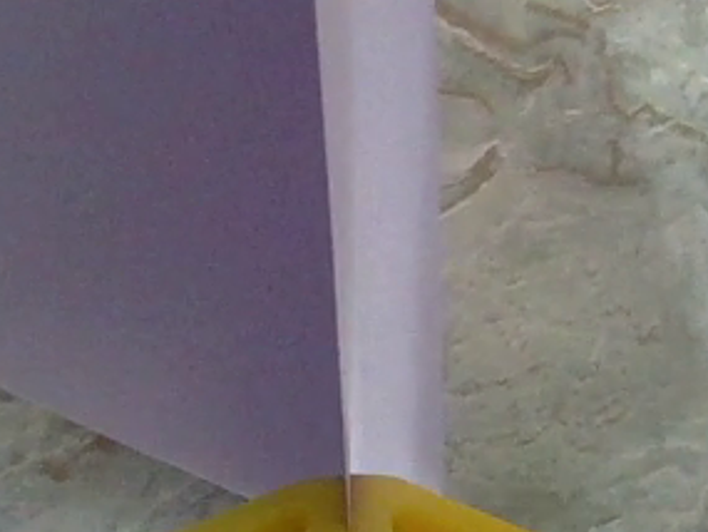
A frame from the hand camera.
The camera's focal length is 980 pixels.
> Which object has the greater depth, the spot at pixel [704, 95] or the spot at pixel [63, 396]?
the spot at pixel [704, 95]
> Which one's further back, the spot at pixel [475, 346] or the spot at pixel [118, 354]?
the spot at pixel [475, 346]
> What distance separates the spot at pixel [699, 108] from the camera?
235 mm
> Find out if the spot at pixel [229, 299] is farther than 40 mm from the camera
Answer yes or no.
yes
